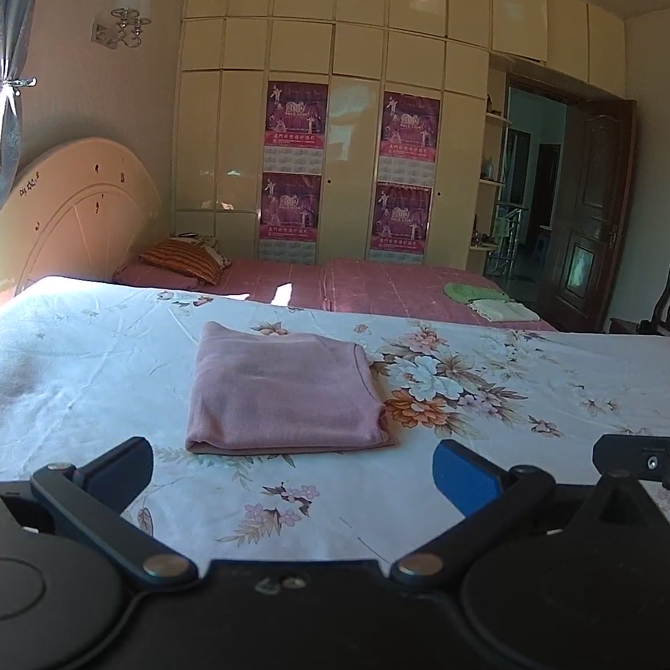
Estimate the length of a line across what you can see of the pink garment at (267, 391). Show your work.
True span: about 24.0 cm
Edge pixels: (192, 385), (383, 402)
Apparent span = sqrt((383 - 192)^2 + (402 - 385)^2) = 192 px
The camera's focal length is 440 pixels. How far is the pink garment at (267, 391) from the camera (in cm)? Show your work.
Depth = focal length * true span / apparent span = 440 * 24.0 / 192 = 55.0 cm
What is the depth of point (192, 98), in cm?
243.6
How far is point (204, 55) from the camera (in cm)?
230.8
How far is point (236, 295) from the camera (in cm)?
192.6
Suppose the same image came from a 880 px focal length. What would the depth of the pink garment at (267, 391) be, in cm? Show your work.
Depth = focal length * true span / apparent span = 880 * 24.0 / 192 = 110.0 cm
